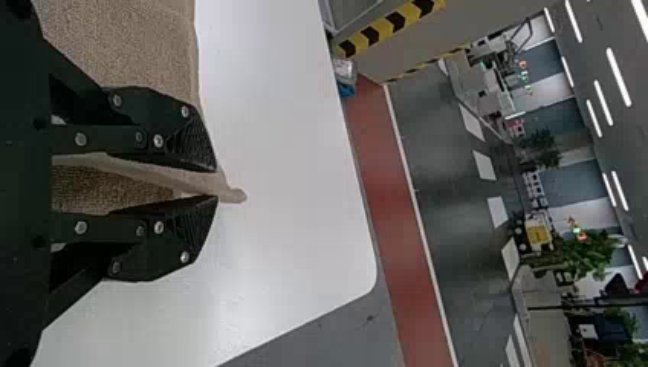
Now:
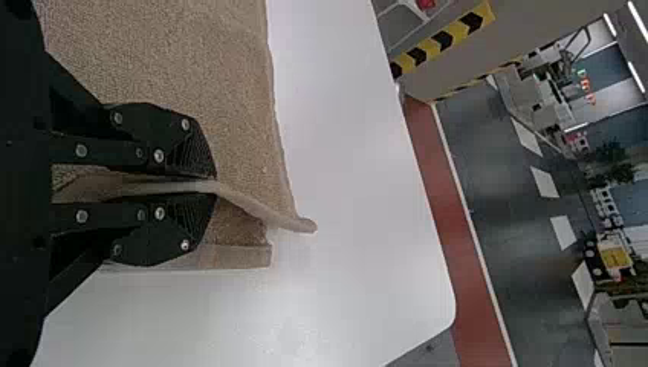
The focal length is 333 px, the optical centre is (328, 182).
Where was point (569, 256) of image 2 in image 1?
[500, 233]
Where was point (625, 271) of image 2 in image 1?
[545, 246]
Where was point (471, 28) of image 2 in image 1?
[423, 11]
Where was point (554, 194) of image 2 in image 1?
[491, 177]
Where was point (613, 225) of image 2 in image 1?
[539, 206]
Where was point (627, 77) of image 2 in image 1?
[560, 71]
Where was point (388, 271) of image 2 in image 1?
[311, 244]
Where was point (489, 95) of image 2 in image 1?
[440, 80]
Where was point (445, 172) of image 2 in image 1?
[393, 152]
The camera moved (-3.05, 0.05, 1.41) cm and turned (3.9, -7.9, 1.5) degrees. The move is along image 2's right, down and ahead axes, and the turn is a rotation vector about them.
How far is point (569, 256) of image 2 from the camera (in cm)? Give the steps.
Same point in image 1: (500, 233)
Lens distortion: small
Without the rotation = (500, 233) rotated by (-3.9, 7.9, -1.5) degrees = (568, 256)
Parallax in x = 568 - 569 = -1 px, too small to triangulate
Depth ≈ 577.7 cm
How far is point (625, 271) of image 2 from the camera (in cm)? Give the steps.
Same point in image 1: (545, 246)
Lens distortion: small
Without the rotation = (545, 246) rotated by (-3.9, 7.9, -1.5) degrees = (624, 271)
Parallax in x = 624 - 625 = -1 px, too small to triangulate
Depth ≈ 659.4 cm
